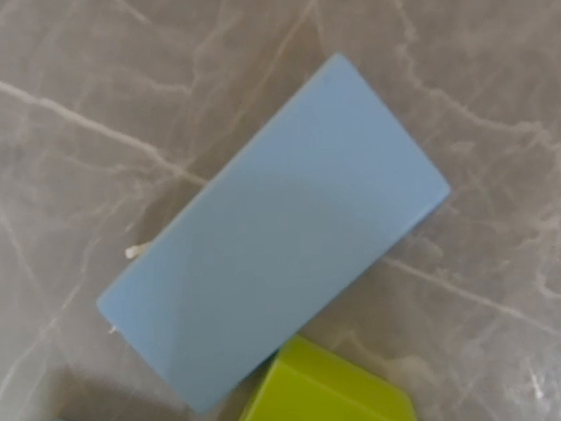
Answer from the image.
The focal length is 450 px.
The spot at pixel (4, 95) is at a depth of 0.10 m.
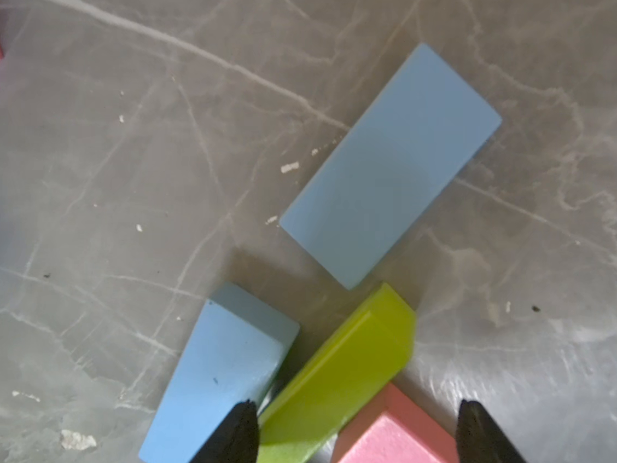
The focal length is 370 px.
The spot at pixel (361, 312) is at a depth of 0.10 m.
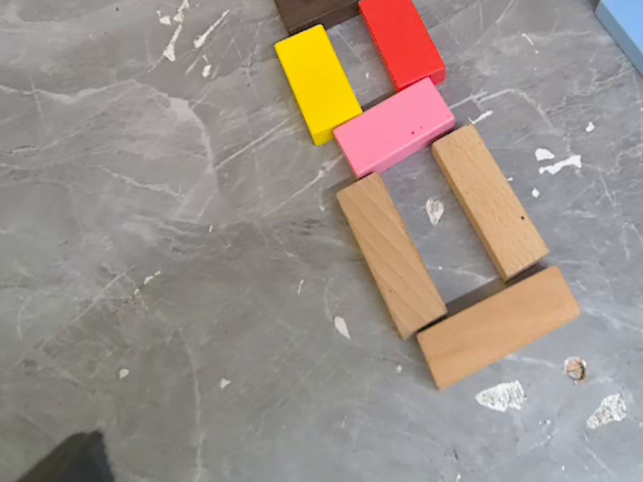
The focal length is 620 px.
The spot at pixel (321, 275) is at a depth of 0.32 m.
